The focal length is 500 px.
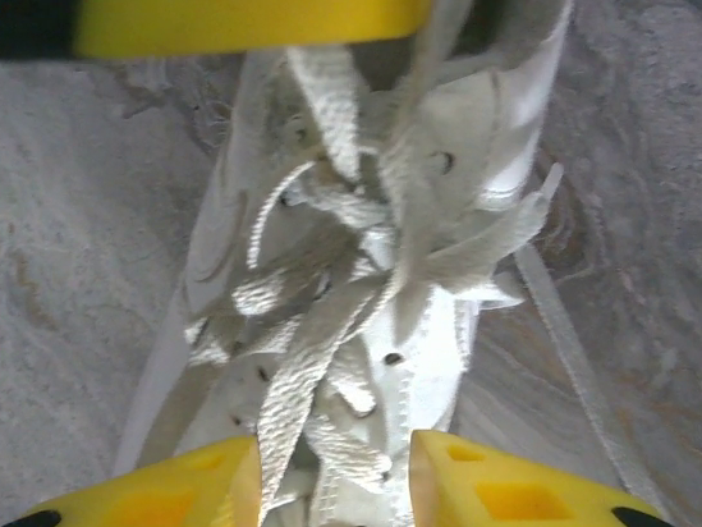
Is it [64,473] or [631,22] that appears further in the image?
[631,22]

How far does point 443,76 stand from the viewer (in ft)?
0.283

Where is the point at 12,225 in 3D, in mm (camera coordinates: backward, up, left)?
(-189, 15, 133)

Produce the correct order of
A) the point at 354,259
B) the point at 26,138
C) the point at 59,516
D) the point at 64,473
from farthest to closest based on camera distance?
the point at 26,138
the point at 64,473
the point at 354,259
the point at 59,516

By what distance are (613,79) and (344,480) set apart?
0.651 feet

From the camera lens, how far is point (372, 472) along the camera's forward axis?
0.100m

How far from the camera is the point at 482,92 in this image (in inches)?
3.48

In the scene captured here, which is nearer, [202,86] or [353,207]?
[353,207]

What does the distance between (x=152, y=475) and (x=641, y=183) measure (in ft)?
0.673

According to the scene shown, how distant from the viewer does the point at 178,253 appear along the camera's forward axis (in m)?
0.189

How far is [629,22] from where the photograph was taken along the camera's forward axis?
21.9 centimetres

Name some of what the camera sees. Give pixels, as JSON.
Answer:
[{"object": "laces", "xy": [331, 305]}]

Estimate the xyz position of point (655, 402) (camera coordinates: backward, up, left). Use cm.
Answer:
(-18.5, -5.1, -11.1)

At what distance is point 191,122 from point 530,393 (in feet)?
0.552

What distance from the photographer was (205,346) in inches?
4.41

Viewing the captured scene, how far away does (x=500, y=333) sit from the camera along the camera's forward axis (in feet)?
0.616

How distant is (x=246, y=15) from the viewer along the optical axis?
3.2 cm

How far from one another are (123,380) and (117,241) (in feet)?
0.175
